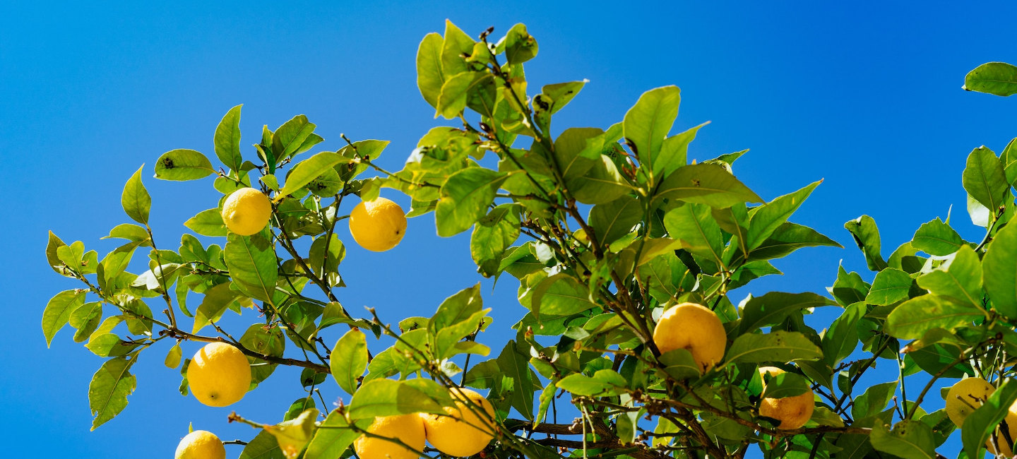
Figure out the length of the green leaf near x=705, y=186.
Probably 0.088 m.
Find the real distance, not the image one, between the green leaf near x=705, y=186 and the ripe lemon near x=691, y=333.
Straight line: 0.131 m.
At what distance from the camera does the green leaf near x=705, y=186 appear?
Around 0.833 m.
